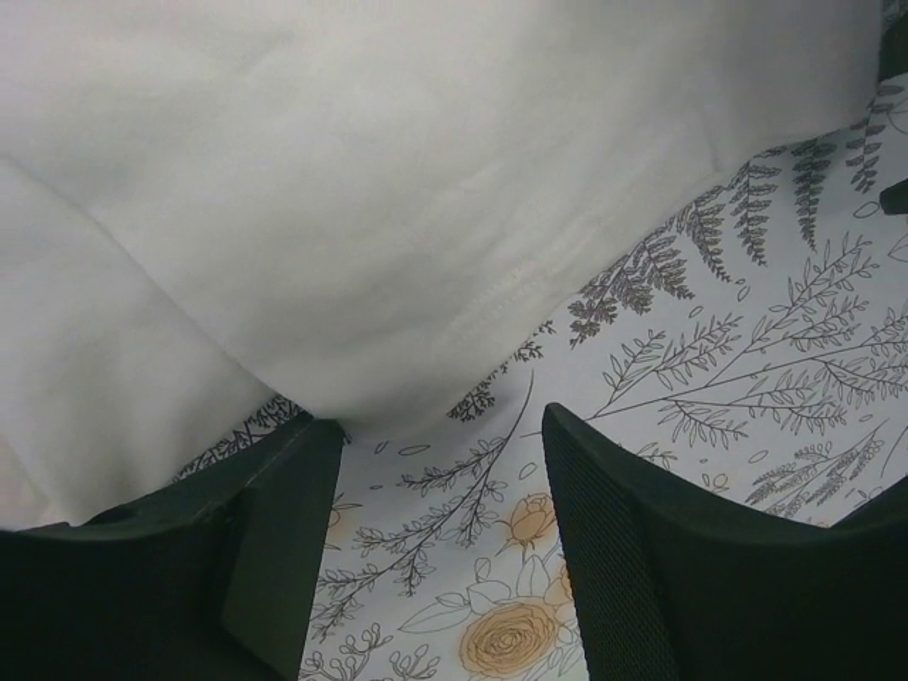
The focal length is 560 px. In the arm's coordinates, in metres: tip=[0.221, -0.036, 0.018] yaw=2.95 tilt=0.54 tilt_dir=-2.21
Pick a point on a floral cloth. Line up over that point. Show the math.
Floral cloth: pixel (735, 351)
Spot straight below the gripper: (432, 401)
Offset right in the picture ≈ 0.101 m
Offset up in the picture ≈ 0.004 m
Picture right, in the arm's axes = (cos(yaw), sin(yaw)) = (cos(2.95), sin(2.95)) = (-0.982, 0.190)
Picture up, in the arm's axes = (-sin(yaw), cos(yaw)) = (-0.190, -0.982)
Move = offset right × picture right + offset up × picture up = 0.101 × (-0.982, 0.190) + 0.004 × (-0.190, -0.982) = (-0.100, 0.015) m
Target = tip + move = (0.221, -0.036) + (-0.100, 0.015) = (0.121, -0.021) m
Length of the move = √((-0.100)² + 0.015²) = 0.101 m
Lined up before the move (within 0.02 m)? 0.101 ≥ 0.02, so no
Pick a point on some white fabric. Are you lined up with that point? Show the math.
White fabric: pixel (363, 190)
Spot straight below the gripper: (432, 401)
Offset right in the picture ≈ -0.018 m
Offset up in the picture ≈ 0.059 m
Picture right, in the arm's axes = (cos(yaw), sin(yaw)) = (cos(2.95), sin(2.95)) = (-0.982, 0.190)
Picture up, in the arm's axes = (-sin(yaw), cos(yaw)) = (-0.190, -0.982)
Move = offset right × picture right + offset up × picture up = -0.018 × (-0.982, 0.190) + 0.059 × (-0.190, -0.982) = (0.006, -0.061) m
Target = tip + move = (0.221, -0.036) + (0.006, -0.061) = (0.227, -0.097) m
Length of the move = √(0.006² + (-0.061)²) = 0.061 m
Lined up (within 0.02 m)? 0.061 ≥ 0.02, so no
